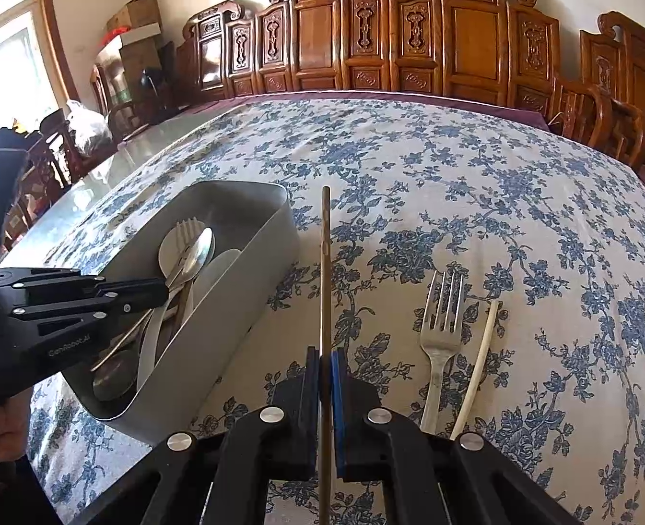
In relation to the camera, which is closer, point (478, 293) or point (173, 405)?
point (173, 405)

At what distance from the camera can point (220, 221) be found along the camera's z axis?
28.2 centimetres

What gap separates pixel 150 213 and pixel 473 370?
0.408 meters

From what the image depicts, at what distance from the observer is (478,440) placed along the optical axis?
2.42 inches

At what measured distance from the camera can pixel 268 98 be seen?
1.214 metres

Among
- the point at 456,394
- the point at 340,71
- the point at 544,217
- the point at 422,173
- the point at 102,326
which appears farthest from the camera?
the point at 340,71

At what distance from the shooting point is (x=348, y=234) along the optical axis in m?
0.258

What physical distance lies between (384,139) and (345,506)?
428 millimetres

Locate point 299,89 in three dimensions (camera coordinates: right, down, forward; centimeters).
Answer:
(-11.1, -84.9, 126.9)

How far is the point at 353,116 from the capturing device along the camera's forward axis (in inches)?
19.65

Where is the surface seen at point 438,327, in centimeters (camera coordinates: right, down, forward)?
(7.6, 4.2, 18.0)

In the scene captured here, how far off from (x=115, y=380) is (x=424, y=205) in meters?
0.312

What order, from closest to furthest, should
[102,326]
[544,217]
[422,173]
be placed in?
[102,326] < [544,217] < [422,173]

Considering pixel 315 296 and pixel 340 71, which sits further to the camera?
pixel 340 71

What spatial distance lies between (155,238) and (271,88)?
1.410 meters

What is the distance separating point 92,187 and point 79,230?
0.829 feet

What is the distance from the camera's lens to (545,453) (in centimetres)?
10.5

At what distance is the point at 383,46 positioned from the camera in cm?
98.4

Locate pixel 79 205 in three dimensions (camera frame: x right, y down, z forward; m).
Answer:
(-0.533, -0.139, 0.480)

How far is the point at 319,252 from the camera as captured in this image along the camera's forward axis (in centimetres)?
24.5

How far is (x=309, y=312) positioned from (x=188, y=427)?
11.5 centimetres

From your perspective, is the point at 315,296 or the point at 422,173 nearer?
the point at 315,296

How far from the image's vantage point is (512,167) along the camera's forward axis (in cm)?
32.1
